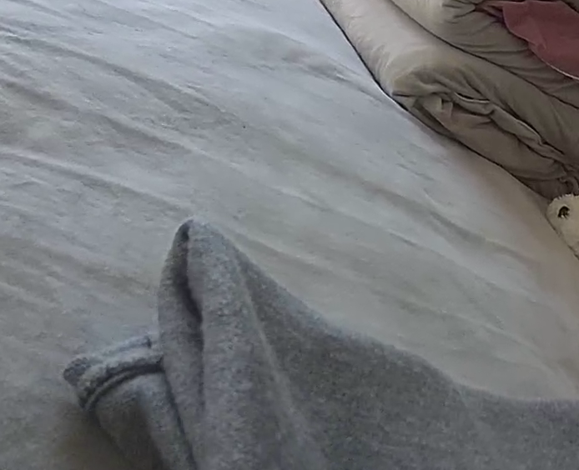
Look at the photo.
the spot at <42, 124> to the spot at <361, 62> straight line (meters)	0.529
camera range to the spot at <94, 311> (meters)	0.200
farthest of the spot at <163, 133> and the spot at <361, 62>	spot at <361, 62>
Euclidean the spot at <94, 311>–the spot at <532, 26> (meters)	0.604
